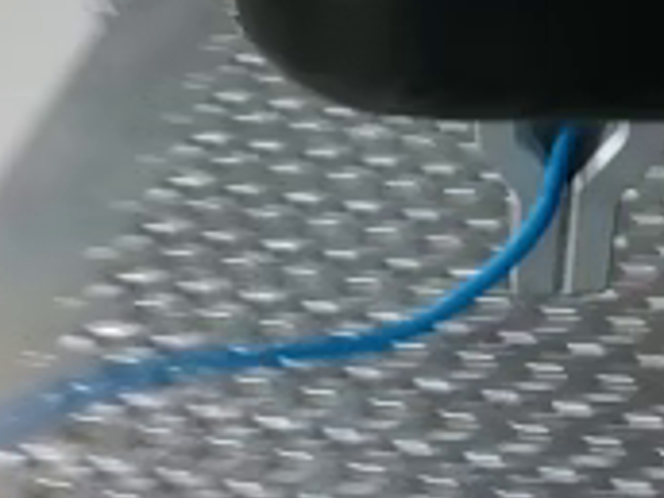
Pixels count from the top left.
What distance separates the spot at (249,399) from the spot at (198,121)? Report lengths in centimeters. 11.8
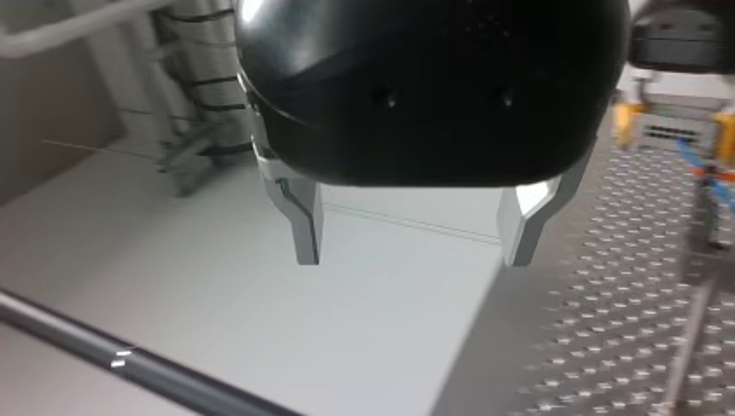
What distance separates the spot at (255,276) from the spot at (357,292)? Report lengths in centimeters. 32.8
